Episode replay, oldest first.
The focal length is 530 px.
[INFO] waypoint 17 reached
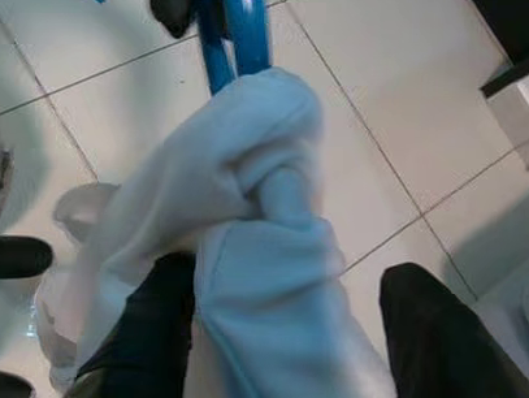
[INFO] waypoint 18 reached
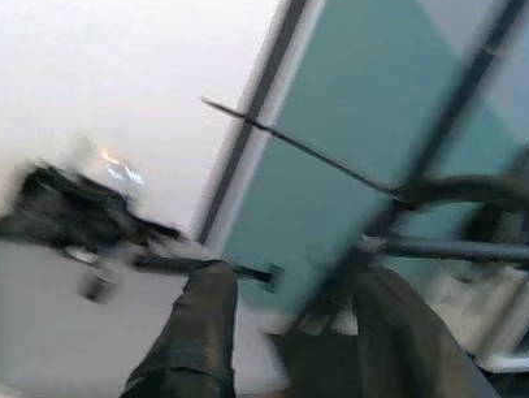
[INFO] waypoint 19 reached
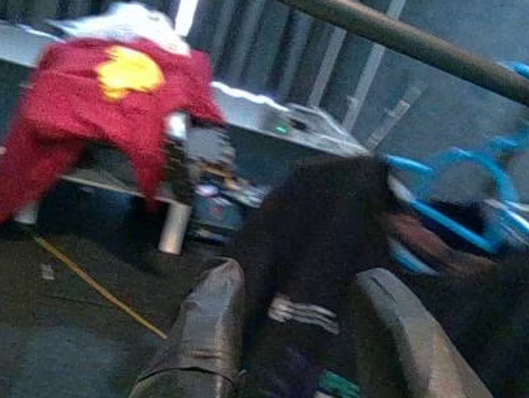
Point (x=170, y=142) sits 131.2 centimeters from the camera.
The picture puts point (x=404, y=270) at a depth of 42.0 centimeters.
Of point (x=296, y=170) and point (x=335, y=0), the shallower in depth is point (x=335, y=0).
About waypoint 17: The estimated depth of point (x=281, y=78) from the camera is 9.7 centimeters.
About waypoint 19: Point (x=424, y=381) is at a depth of 7.1 centimeters.
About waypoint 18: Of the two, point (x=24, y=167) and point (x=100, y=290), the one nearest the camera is point (x=100, y=290).
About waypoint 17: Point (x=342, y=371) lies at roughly 8.4 centimeters from the camera.
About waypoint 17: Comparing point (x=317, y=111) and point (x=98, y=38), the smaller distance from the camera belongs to point (x=317, y=111).
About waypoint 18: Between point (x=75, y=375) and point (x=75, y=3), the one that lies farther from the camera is point (x=75, y=3).
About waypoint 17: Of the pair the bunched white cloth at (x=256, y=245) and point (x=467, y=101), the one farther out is point (x=467, y=101).
